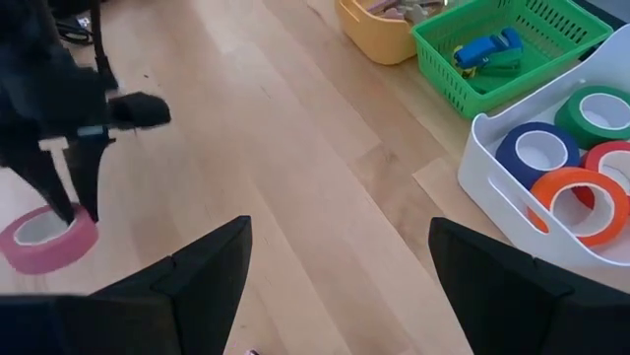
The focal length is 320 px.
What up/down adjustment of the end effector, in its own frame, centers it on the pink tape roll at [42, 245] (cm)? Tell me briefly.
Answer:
Move 10.0 centimetres down.
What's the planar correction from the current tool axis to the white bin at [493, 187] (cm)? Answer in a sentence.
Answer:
It's 13.6 centimetres to the right and 4.4 centimetres down in the gripper's frame.
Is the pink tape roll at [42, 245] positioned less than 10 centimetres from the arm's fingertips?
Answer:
No
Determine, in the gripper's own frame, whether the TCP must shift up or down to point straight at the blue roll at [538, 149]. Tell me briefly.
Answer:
You'd move down.
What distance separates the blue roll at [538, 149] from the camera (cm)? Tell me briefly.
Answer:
Approximately 29.6 centimetres.
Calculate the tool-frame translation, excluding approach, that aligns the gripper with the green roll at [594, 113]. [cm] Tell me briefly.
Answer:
I'd say 26.2 centimetres to the right and 0.3 centimetres up.
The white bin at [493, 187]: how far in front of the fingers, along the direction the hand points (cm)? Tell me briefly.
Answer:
14.3 centimetres ahead.
